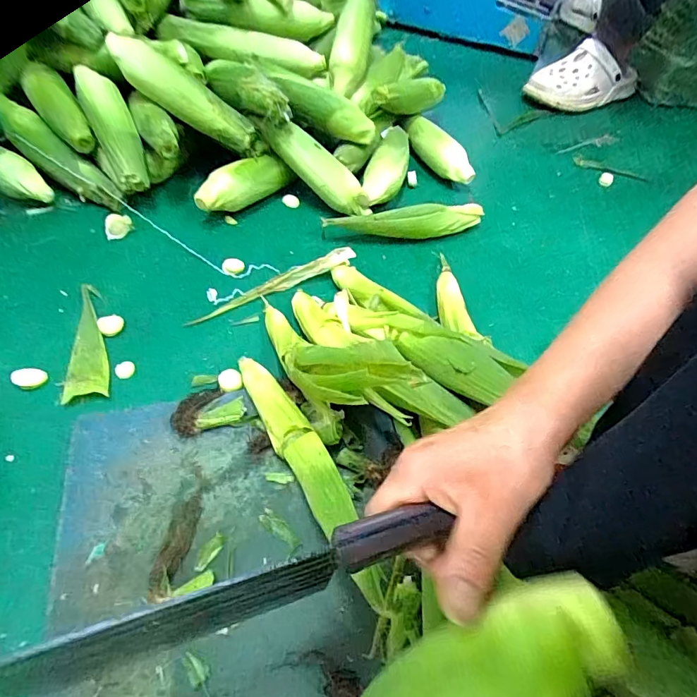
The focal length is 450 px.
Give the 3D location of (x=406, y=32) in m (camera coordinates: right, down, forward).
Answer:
(0.158, -0.856, 1.224)

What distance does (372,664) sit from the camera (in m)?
0.34

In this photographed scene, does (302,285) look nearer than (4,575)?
No

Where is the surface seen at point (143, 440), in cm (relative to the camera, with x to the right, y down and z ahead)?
(-19.9, 9.0, 43.9)

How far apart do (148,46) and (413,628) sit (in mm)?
778

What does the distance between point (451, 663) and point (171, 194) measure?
0.72 m

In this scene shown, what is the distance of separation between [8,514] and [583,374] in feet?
1.58

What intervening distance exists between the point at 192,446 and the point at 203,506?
62mm

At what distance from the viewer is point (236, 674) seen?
33.2cm

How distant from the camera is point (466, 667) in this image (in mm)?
186

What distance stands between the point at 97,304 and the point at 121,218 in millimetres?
155

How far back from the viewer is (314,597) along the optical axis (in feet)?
1.20

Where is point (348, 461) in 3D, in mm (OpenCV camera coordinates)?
(0, 107, 425)

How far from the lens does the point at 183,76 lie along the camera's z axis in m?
0.63

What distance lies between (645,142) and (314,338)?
2.972ft

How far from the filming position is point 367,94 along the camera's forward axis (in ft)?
2.46

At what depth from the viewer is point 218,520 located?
15.64 inches

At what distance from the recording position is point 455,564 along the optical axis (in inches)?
8.26

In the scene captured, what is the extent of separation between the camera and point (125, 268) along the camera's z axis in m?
0.59

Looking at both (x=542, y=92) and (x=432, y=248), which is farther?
(x=542, y=92)

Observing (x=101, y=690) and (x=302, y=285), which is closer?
(x=101, y=690)

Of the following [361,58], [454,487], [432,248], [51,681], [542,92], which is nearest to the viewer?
[454,487]

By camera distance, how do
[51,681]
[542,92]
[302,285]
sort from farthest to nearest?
[542,92]
[302,285]
[51,681]
